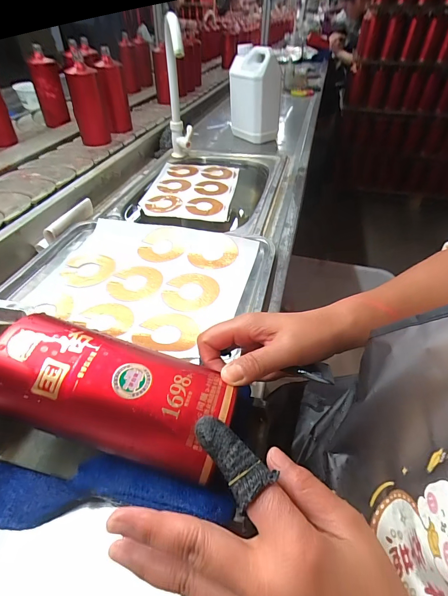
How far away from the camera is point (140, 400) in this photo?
217 mm

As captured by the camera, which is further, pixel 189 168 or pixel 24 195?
pixel 189 168

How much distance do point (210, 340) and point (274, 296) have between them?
0.650 feet

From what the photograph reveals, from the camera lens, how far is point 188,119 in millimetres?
1273

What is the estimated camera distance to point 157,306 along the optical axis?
44.7 cm

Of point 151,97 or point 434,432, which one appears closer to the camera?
point 434,432

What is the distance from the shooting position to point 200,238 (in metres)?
0.550

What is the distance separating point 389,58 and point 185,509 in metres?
2.381

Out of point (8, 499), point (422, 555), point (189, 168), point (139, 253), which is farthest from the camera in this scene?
point (189, 168)

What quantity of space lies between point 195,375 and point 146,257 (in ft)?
1.173

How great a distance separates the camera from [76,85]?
0.850 meters

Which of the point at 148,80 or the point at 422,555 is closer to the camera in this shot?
the point at 422,555

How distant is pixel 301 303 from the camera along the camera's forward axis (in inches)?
57.77

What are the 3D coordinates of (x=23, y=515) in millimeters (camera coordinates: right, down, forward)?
(-168, 182, 268)

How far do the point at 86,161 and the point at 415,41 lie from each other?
2060 mm

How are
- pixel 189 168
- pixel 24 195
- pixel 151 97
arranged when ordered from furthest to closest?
pixel 151 97 > pixel 189 168 > pixel 24 195

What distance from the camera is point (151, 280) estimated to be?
49.6 cm

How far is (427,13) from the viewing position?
5.561ft

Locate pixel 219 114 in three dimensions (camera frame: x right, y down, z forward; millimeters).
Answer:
(-22, -912, 1590)

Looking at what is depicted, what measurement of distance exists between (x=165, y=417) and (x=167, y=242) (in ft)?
1.298

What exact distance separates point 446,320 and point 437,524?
0.112m

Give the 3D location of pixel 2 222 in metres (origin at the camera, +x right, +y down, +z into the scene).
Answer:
(-0.411, -0.142, 0.597)

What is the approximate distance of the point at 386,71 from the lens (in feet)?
5.976
